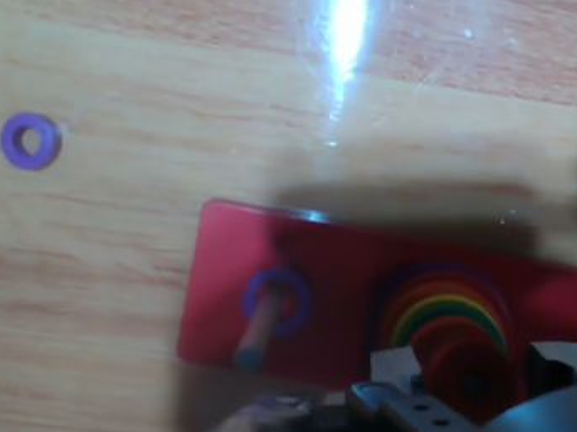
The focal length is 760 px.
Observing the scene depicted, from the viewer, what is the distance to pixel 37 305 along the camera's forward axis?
29.0 centimetres

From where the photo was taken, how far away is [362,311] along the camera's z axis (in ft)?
0.906

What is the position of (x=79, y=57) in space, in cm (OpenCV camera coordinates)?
(-7.4, -5.6, 27.6)

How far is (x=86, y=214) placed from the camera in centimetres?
28.4

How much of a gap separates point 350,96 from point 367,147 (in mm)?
19

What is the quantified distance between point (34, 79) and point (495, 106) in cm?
16.5

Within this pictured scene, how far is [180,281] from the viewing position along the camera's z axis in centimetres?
28.5

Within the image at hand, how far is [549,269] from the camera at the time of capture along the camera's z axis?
271 mm

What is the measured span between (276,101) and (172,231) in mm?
61

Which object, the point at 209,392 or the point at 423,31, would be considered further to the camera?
the point at 209,392

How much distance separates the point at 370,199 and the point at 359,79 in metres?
0.043

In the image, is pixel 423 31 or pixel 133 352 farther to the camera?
pixel 133 352

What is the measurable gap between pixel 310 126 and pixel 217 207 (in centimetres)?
4.4

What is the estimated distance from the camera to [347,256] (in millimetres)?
274

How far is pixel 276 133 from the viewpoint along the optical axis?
27.5cm

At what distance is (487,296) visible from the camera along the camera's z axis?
0.255 metres

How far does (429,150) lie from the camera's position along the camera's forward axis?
273 millimetres

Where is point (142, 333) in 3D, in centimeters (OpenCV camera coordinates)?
(-5.4, 4.4, 28.9)

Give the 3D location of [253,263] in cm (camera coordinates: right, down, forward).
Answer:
(-1.3, 1.7, 27.6)

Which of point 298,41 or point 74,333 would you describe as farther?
point 74,333

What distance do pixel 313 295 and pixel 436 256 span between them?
0.047m
